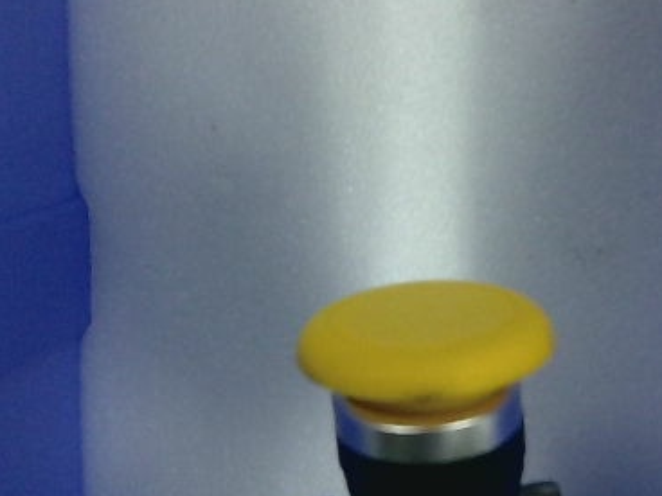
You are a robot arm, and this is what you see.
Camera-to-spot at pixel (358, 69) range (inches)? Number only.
7.8

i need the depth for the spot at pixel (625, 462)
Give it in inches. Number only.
8.1

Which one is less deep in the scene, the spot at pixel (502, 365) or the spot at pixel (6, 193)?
spot at pixel (502, 365)

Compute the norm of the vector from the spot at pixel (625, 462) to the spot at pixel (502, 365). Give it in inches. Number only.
4.0

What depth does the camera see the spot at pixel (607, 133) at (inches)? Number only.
7.6

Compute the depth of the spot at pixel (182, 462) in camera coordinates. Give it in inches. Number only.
8.7

